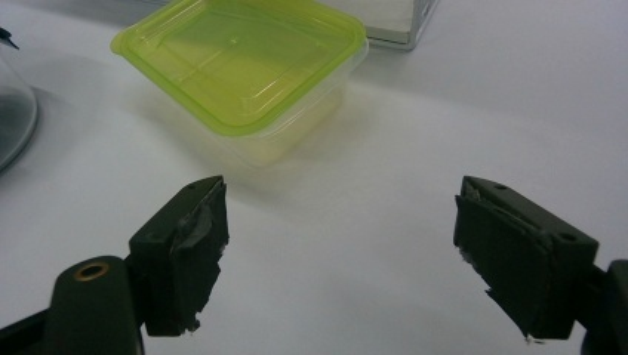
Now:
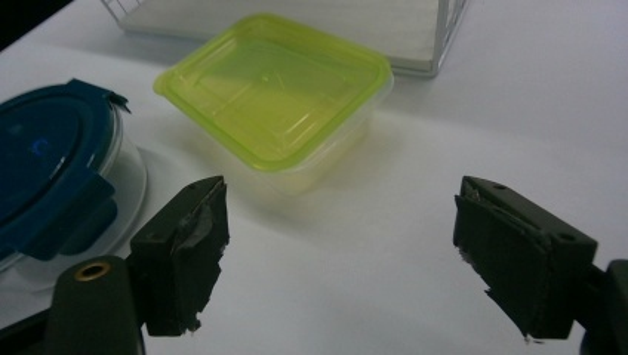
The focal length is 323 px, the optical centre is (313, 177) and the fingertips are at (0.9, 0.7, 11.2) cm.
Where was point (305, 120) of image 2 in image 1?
[273, 86]
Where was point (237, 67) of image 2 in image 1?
[205, 29]
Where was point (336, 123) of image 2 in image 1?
[305, 89]
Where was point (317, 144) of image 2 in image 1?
[284, 110]
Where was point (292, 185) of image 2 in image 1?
[259, 155]
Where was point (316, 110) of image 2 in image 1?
[285, 76]
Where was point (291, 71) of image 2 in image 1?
[262, 36]
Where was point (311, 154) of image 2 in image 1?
[278, 120]
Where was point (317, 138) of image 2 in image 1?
[284, 103]
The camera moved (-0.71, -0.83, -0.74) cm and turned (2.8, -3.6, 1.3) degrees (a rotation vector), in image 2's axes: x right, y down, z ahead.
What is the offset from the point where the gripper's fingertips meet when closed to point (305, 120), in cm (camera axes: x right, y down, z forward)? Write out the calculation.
In image 1: (273, 86)
Lens distortion: small
Corrected for the turn = (273, 86) rotated by (-2.8, 3.6, -1.3) degrees = (292, 104)
Disparity in y = 104 − 120 = -16 px
Pixels from centre = 104 − 177 = -73 px
Depth = (focal length × move down − pixels from centre × move ahead) / disparity = (323 × (-0.83) − (-73) × (-0.74)) / (-16) = (-268.09 − 54.02) / (-16) = -322.11 / (-16) = 20.1 cm
Right of the camera = (x − centre x) × depth / focal length = (305 − 313) × 20.1 / 323 = -0.5 cm
Down from the camera = (y − centre y) × depth / focal length = (120 − 177) × 20.1 / 323 = -3.5 cm
Offset = (right, down, depth) − fingertips = (-0.5, -3.5, 20.1) − (0.9, 0.7, 11.2) = (-1.4, -4.2, 8.9) cm
Is that point where the fingertips would close? no
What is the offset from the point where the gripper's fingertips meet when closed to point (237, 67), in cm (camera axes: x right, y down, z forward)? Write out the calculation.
In image 1: (205, 29)
Lens distortion: small
Corrected for the turn = (205, 29) rotated by (-2.8, 3.6, -1.3) degrees = (226, 52)
Disparity in y = 52 − 67 = -15 px
Pixels from centre = 52 − 177 = -125 px
Depth = (focal length × move down − pixels from centre × move ahead) / disparity = (323 × (-0.83) − (-125) × (-0.74)) / (-15) = (-268.09 − 92.5) / (-15) = -360.59 / (-15) = 24.0 cm
Right of the camera = (x − centre x) × depth / focal length = (237 − 313) × 24.0 / 323 = -5.6 cm
Down from the camera = (y − centre y) × depth / focal length = (67 − 177) × 24.0 / 323 = -8.2 cm
Offset = (right, down, depth) − fingertips = (-5.6, -8.2, 24.0) − (0.9, 0.7, 11.2) = (-6.5, -8.9, 12.8) cm
Is that point where the fingertips would close? no
